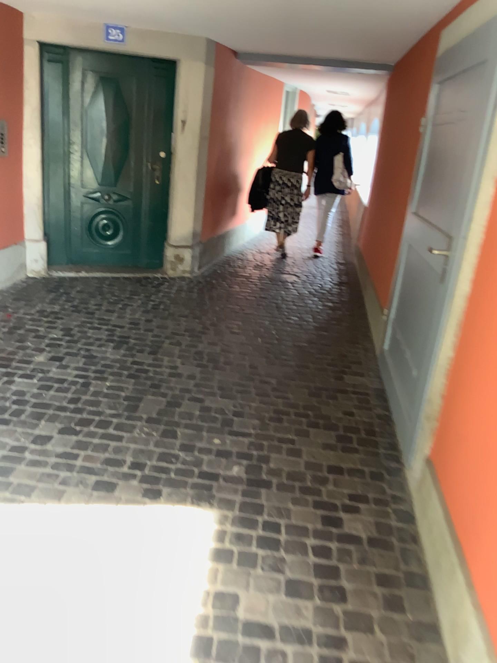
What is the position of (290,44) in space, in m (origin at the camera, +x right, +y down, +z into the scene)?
(0.35, -2.30, 4.50)

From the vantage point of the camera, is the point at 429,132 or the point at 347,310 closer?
the point at 429,132

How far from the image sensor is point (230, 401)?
3.09 meters

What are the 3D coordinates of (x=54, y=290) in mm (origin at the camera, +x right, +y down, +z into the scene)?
(-1625, -287, 4609)

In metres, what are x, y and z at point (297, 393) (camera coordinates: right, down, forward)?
(0.30, 0.41, 3.24)

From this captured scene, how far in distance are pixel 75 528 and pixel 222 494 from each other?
60cm

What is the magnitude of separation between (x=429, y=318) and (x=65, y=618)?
6.22 feet

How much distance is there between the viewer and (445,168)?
264cm

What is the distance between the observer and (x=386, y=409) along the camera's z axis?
3115mm

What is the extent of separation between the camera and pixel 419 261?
9.71ft

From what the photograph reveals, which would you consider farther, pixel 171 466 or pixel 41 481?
pixel 171 466

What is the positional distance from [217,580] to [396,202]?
3736mm

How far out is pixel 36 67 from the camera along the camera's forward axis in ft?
14.5

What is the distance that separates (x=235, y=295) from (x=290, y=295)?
499 millimetres

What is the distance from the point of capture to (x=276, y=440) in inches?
108

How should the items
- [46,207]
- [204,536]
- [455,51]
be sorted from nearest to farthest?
[204,536], [455,51], [46,207]

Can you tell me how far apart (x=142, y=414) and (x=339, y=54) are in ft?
11.5

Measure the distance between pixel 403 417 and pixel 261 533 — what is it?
41.4 inches

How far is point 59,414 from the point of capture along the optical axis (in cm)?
276

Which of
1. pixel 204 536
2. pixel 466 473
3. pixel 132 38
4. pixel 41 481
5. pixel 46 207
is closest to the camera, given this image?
pixel 466 473

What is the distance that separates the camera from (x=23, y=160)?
14.5ft

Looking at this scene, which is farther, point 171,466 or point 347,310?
point 347,310

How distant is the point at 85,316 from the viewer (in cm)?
409
